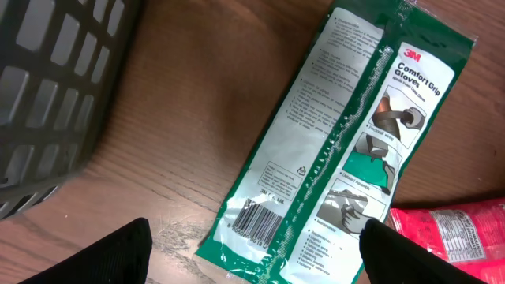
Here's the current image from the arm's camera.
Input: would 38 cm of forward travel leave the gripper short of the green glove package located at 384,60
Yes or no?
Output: No.
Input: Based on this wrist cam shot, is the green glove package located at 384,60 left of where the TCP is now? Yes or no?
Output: No.
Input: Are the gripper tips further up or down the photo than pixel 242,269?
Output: In the photo, the gripper tips appear further up.
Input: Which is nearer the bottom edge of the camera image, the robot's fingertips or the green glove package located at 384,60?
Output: The robot's fingertips are closer to the bottom edge than the green glove package located at 384,60.
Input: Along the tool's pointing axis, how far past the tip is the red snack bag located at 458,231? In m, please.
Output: Still 0.097 m.
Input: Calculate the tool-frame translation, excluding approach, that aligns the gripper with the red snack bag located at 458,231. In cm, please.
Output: You'd move 18.2 cm to the right and 9.8 cm down.
